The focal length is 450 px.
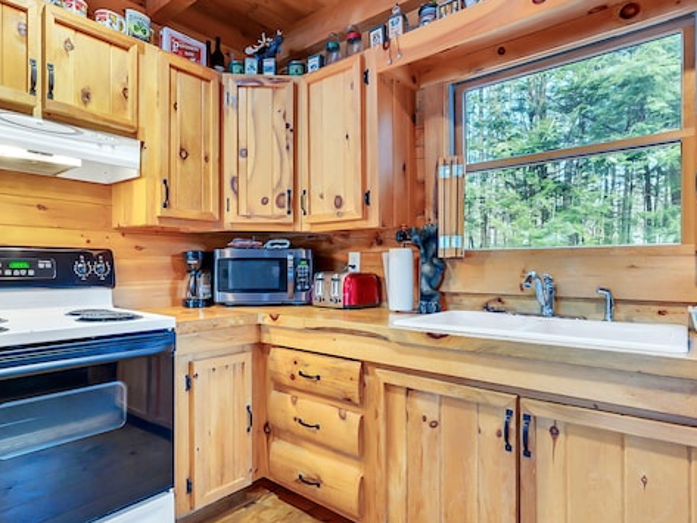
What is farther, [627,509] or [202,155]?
[202,155]

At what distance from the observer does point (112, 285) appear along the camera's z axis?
2.01 metres

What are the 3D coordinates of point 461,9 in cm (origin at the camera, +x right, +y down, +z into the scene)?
(46, -103, 190)

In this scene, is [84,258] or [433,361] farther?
[84,258]

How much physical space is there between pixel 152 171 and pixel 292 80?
86cm

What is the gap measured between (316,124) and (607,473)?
1821mm

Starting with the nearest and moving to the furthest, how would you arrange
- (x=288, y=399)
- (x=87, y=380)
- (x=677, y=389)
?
(x=677, y=389) → (x=87, y=380) → (x=288, y=399)

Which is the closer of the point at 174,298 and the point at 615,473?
the point at 615,473

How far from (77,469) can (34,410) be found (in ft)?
0.78

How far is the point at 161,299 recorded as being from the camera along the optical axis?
7.48ft

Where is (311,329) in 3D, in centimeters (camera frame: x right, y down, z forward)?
(-16, 28, 185)

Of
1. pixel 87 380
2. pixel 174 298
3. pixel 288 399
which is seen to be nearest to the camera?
pixel 87 380

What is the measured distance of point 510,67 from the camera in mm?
2014

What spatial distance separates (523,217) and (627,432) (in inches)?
40.8

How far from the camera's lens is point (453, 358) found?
58.0 inches

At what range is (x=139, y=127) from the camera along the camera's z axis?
6.41 feet

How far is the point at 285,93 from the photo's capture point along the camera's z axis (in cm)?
229

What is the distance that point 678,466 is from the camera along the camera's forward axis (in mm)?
1129

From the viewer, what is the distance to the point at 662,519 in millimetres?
1146

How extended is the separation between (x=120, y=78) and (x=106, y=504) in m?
1.67

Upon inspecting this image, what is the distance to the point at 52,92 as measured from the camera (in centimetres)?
166

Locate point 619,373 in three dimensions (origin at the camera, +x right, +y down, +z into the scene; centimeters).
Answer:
(69, 29, 119)

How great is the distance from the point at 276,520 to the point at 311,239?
1444 mm
